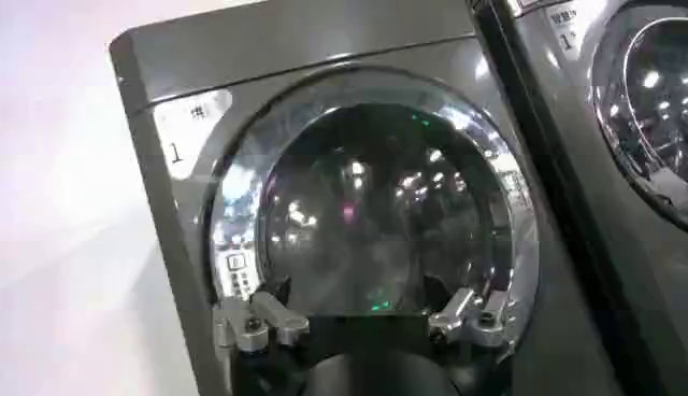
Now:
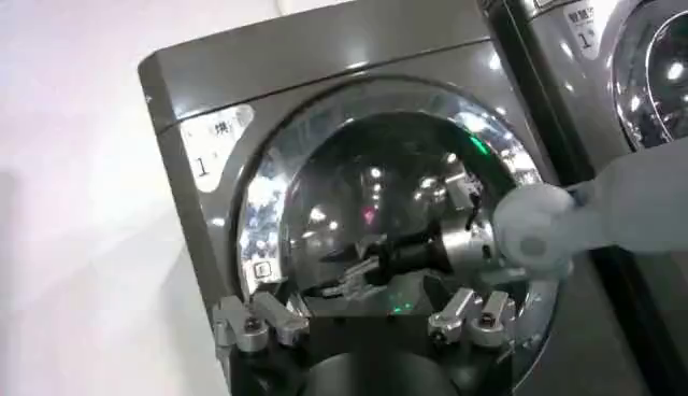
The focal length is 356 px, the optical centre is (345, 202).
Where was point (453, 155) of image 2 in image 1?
[437, 152]
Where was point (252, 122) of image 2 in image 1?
[230, 108]
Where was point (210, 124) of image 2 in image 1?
[185, 108]
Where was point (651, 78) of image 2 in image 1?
[629, 83]
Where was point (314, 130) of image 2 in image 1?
[295, 119]
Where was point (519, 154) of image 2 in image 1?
[503, 154]
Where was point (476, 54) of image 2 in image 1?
[461, 50]
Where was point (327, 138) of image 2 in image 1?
[308, 128]
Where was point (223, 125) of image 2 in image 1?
[199, 110]
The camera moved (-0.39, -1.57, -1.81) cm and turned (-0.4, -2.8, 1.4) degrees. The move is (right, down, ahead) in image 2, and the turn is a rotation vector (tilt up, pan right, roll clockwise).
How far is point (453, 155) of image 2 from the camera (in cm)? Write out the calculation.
In image 1: (437, 152)
Lens distortion: small
With the camera's turn undone = (437, 152) rotated by (0.4, 2.8, -1.4) degrees = (455, 146)
Shift in y = 146 - 155 = -9 px, too small to triangulate
Depth by eye ≈ 63.6 cm
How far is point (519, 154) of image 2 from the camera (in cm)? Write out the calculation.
In image 1: (503, 154)
Lens distortion: small
With the camera's turn undone = (503, 154) rotated by (0.4, 2.8, -1.4) degrees = (523, 146)
Shift in y = 146 - 154 = -8 px, too small to triangulate
Depth by eye ≈ 62.1 cm
